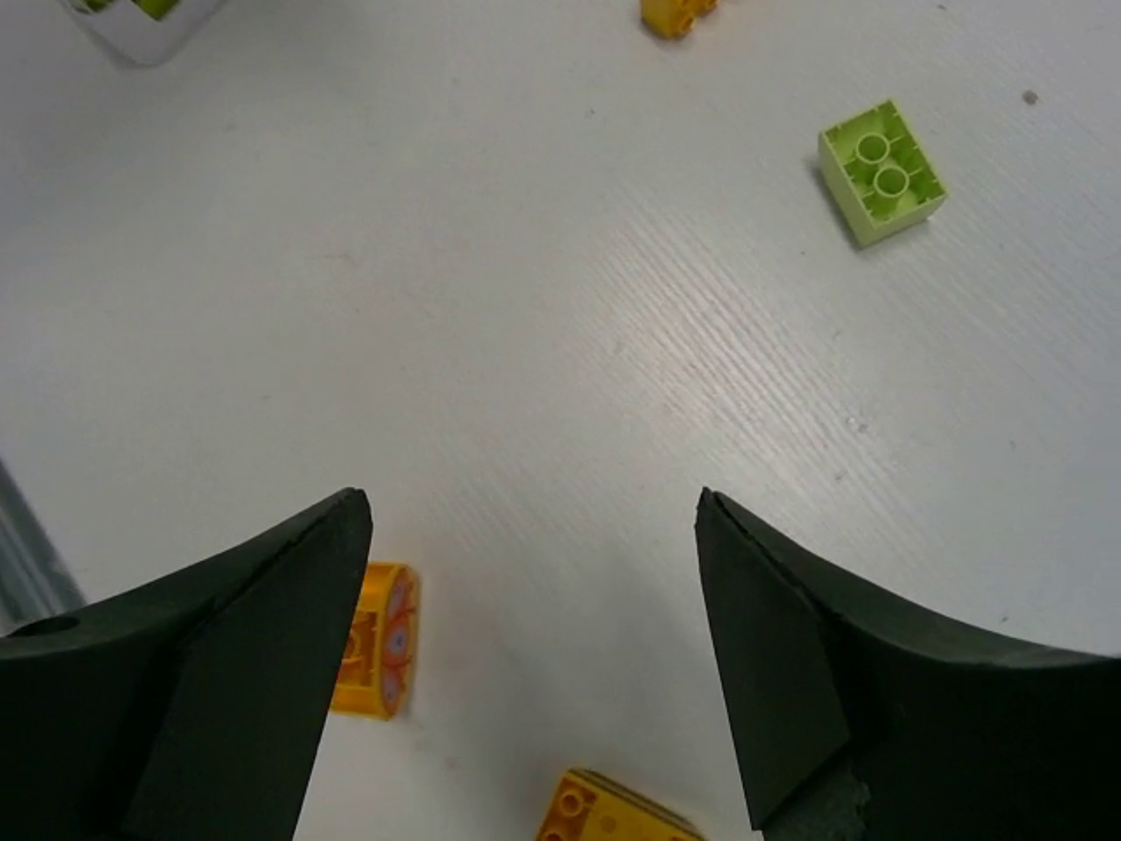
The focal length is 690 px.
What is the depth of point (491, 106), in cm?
33.0
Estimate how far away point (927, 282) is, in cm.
28.7
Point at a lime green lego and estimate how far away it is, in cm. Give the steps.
Location: (881, 179)
Edge pixels: (851, 117), (906, 227)
Span in the image = sqrt((906 - 851)^2 + (227 - 117)^2) = 123 px
Real span ≈ 5.1 cm
Distance from the camera = focal length * real span / span in the image = 690 * 5.1 / 123 = 28.6 cm
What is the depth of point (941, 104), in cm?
29.4
